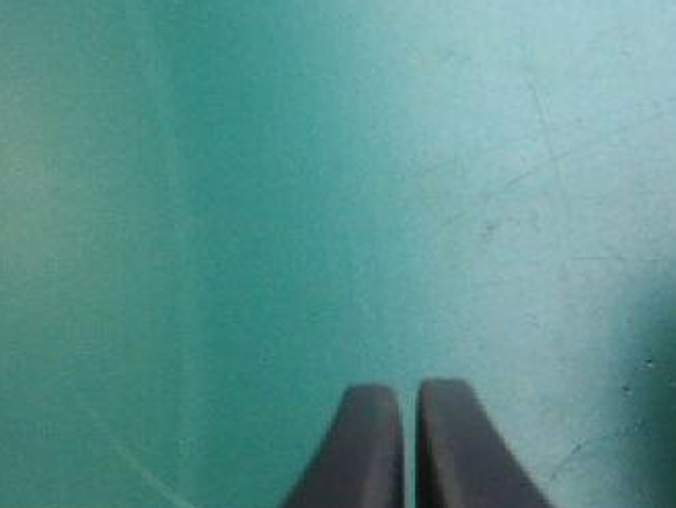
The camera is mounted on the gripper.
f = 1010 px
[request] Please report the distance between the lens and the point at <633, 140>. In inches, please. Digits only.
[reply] 15.8
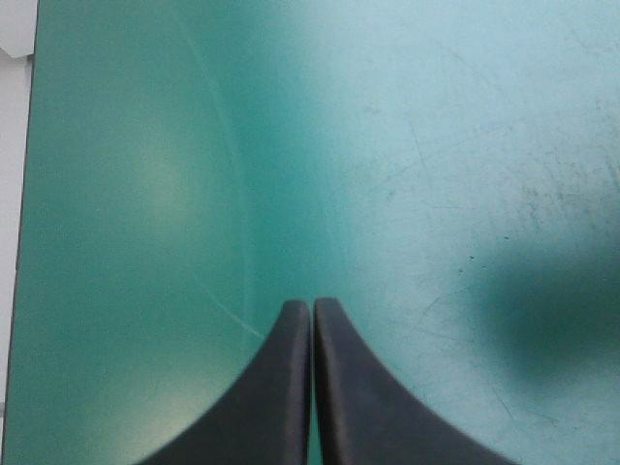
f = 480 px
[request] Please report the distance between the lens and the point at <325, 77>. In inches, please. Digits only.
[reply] 16.9
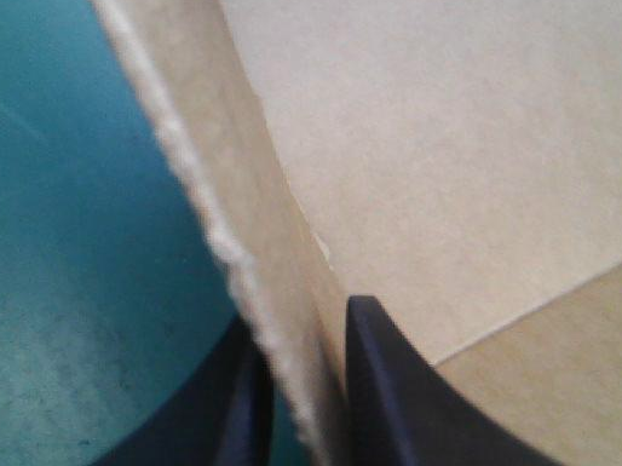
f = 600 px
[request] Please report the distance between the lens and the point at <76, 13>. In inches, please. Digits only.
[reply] 8.1
